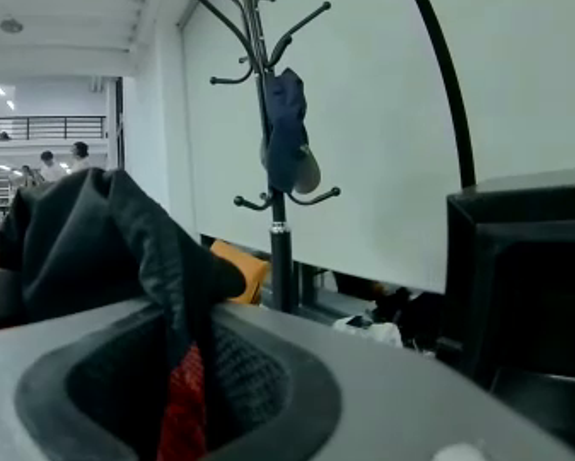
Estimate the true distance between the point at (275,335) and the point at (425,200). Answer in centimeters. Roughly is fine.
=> 76cm
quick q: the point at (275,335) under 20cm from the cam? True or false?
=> true
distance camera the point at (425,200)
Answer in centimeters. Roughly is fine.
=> 74cm
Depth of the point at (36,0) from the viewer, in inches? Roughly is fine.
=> 35in
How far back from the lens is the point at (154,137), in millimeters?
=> 1898mm
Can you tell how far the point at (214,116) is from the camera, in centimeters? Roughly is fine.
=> 149cm
